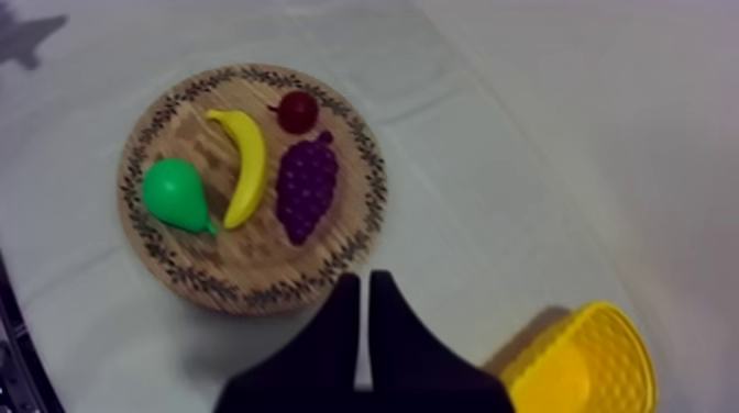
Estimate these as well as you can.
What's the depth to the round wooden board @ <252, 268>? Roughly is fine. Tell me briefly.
42 centimeters or so.
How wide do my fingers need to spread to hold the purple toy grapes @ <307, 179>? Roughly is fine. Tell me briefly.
Roughly 6 centimeters.
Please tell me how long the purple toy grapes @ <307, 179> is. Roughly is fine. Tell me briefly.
It measures roughly 11 centimeters.
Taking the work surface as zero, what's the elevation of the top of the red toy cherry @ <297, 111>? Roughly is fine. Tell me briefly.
Its top is 4 centimeters up.
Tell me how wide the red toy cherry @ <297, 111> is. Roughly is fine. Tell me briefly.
About 5 centimeters across.
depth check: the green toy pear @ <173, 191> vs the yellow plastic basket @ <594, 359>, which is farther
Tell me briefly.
The yellow plastic basket is the farther one.
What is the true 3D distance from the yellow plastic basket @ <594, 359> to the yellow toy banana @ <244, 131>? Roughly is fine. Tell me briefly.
The distance is about 51 centimeters.
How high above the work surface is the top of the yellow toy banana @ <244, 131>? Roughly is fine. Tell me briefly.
It reaches 4 centimeters.
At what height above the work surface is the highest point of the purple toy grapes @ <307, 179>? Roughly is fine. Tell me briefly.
Its top is 5 centimeters up.
